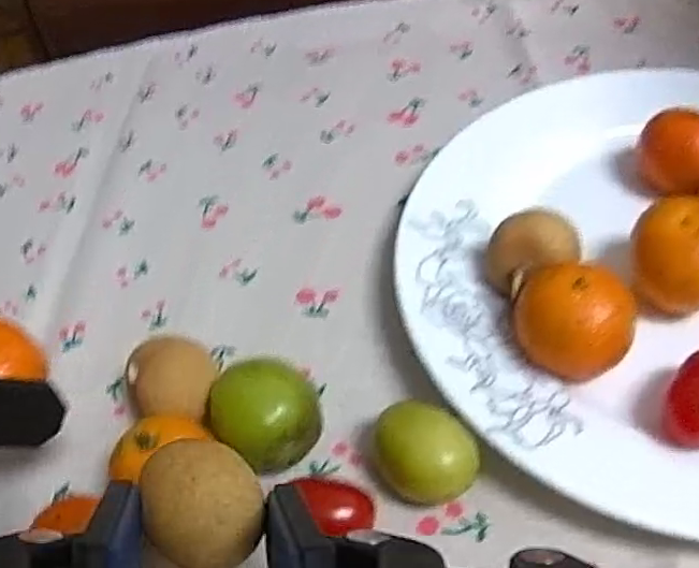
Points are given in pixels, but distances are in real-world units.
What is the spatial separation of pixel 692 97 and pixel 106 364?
24.9 cm

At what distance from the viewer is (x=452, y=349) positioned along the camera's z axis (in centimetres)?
22.5

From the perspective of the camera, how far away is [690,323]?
231 mm

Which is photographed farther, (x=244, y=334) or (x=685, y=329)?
(x=244, y=334)

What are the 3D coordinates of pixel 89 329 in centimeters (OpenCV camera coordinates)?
(-9.2, 1.6, 27.2)

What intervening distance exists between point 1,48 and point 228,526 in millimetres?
592

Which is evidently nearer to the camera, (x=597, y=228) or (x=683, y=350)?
(x=683, y=350)

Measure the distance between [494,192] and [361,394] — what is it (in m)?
0.090

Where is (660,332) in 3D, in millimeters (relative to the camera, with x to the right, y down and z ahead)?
(96, 14, 230)

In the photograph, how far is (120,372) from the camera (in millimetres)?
256

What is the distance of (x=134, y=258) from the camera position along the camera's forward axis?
0.296 metres

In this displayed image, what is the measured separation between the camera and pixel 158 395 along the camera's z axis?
0.221m

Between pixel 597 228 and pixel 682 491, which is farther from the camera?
pixel 597 228

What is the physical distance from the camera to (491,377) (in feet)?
0.714

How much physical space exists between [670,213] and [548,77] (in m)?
0.133

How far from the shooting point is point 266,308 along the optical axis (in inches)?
10.54

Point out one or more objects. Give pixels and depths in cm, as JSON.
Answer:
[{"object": "brown longan-like fruit", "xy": [201, 503], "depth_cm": 13.6}]

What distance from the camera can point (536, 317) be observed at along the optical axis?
0.702ft
